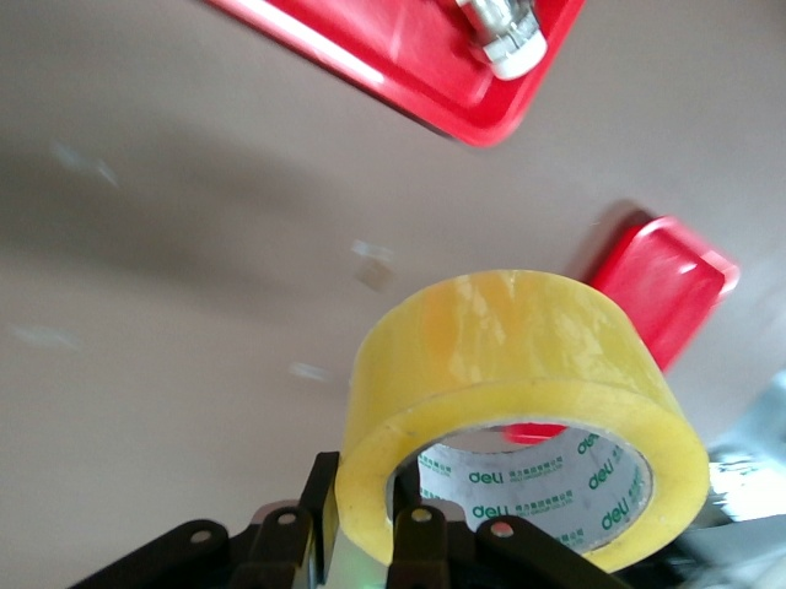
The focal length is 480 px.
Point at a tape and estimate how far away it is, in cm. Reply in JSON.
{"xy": [484, 350], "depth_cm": 12.3}
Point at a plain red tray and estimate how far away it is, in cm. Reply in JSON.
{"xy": [402, 49], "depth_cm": 32.8}
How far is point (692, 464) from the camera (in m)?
0.129
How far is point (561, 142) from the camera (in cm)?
43.4
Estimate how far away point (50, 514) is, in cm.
40.6
